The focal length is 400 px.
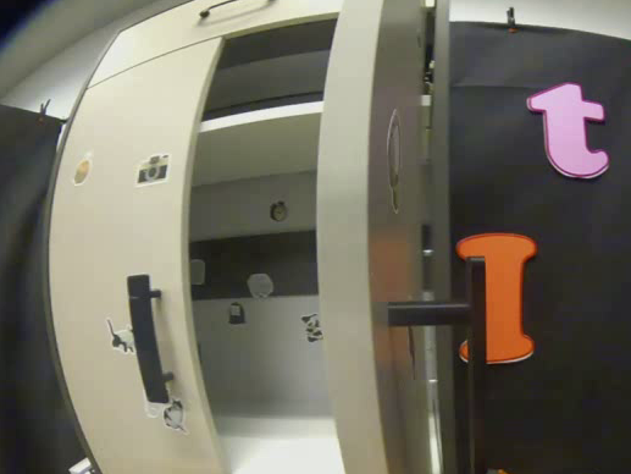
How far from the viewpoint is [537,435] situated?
67.8cm

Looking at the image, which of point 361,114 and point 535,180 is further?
point 535,180

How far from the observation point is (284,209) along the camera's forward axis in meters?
0.771

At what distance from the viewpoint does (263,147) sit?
22.54 inches

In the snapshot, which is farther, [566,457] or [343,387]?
[566,457]

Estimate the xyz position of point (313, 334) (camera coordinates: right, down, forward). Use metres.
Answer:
(-0.009, 0.207, 0.733)

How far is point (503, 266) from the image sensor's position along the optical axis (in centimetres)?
76.0

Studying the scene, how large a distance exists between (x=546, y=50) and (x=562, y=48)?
5.4cm

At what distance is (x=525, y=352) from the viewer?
719mm

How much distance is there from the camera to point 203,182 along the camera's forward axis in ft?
2.498

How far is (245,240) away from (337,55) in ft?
2.192

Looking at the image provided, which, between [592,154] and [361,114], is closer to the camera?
[361,114]

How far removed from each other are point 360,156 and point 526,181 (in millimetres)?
800

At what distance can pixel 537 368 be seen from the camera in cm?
70.6

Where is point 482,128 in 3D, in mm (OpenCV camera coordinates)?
(360, -302, 830)

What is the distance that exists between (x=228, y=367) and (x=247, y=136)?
0.513 m

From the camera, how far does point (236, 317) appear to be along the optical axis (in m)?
0.771

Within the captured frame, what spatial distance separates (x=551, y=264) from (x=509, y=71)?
582mm

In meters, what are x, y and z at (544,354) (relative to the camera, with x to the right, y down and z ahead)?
(0.494, 0.286, 0.705)

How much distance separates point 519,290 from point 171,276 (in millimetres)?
706

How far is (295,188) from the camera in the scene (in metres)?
0.769
